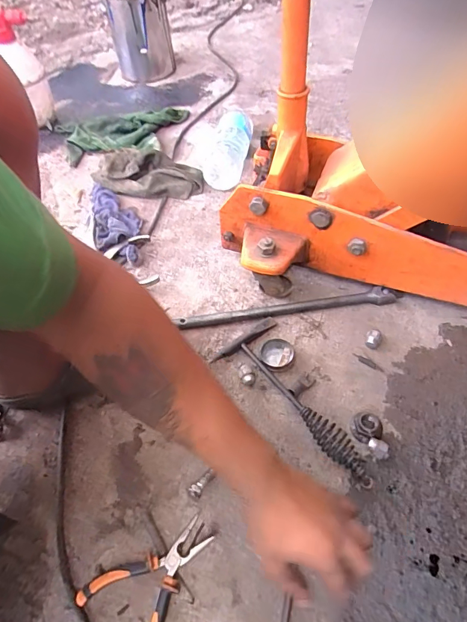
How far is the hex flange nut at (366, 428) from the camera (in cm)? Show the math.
Endpoints: (350, 427), (382, 427)
Actual span ≈ 4.2 cm
Apparent span = 382 - 350 = 32 px
Focal length ≈ 400 px
Depth = focal length * actual span / apparent span = 400 * 4.2 / 32 = 52.5 cm
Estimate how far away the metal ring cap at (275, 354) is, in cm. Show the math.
Endpoints: (259, 354), (295, 354)
Actual span ≈ 5.2 cm
Apparent span = 295 - 259 = 36 px
Depth = focal length * actual span / apparent span = 400 * 5.2 / 36 = 57.8 cm
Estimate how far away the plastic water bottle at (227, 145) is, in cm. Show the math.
Endpoints: (239, 110), (216, 190)
Actual span ≈ 18.4 cm
Apparent span = sqrt((239 - 216)^2 + (190 - 110)^2) = 83 px
Depth = focal length * actual span / apparent span = 400 * 18.4 / 83 = 88.7 cm
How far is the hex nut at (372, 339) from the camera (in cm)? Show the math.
Endpoints: (373, 329), (373, 350)
Actual span ≈ 3.0 cm
Apparent span = 350 - 329 = 21 px
Depth = focal length * actual span / apparent span = 400 * 3.0 / 21 = 57.1 cm
